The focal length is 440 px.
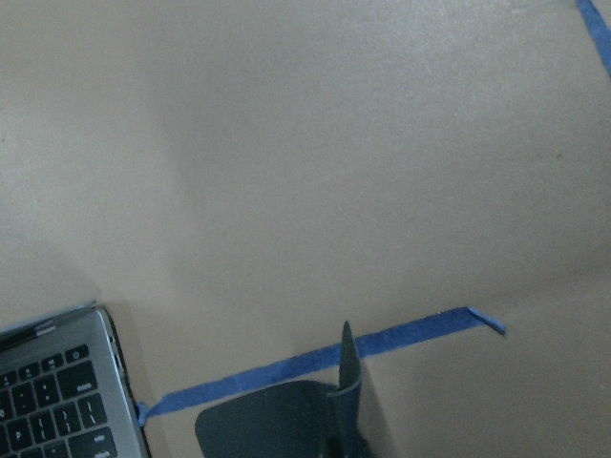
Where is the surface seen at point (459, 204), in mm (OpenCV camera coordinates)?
(69, -10, 198)

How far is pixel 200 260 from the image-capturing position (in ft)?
0.782

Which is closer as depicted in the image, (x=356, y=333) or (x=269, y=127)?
(x=356, y=333)

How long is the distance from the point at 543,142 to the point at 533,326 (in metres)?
0.079

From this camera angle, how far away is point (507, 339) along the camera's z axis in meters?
0.190

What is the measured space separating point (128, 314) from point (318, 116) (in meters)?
0.153

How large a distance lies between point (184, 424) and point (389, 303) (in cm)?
13.0

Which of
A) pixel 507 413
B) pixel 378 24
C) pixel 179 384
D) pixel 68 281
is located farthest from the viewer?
pixel 68 281

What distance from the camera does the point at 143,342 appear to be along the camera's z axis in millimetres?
248

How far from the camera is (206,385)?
0.766 feet

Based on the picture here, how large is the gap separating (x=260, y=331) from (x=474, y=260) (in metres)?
0.109

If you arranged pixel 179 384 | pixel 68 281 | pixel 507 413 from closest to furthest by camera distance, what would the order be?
pixel 507 413, pixel 179 384, pixel 68 281

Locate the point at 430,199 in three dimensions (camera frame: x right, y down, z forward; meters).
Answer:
(0.057, -0.013, 0.202)

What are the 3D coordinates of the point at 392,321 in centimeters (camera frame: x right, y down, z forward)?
(4.0, 4.3, 20.3)

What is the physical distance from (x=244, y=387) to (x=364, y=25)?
7.52 inches

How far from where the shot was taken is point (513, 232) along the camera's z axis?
0.191m

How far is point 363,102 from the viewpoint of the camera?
0.702 feet

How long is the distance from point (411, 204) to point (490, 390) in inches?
3.46

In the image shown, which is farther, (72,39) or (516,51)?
(72,39)

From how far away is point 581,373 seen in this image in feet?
0.596

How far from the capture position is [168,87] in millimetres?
249

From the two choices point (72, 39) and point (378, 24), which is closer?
point (378, 24)

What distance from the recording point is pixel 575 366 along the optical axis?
0.598 ft
